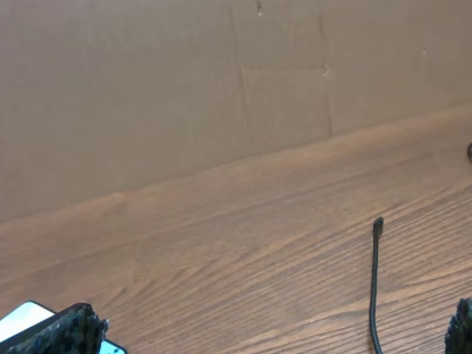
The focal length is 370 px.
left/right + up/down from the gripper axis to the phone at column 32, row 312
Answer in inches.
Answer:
left 9.4, down 7.4
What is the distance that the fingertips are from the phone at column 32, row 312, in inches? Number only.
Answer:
14.3
